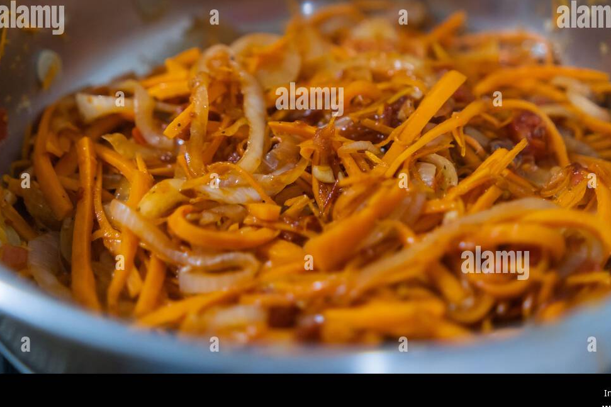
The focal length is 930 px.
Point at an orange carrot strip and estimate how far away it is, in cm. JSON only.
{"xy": [84, 231], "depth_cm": 30.0}
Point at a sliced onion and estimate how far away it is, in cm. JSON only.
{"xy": [442, 241], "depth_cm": 26.5}
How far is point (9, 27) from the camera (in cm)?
34.8
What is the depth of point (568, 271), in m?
0.270
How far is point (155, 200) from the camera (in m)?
0.302
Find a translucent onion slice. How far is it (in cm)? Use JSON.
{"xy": [168, 247], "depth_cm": 28.9}
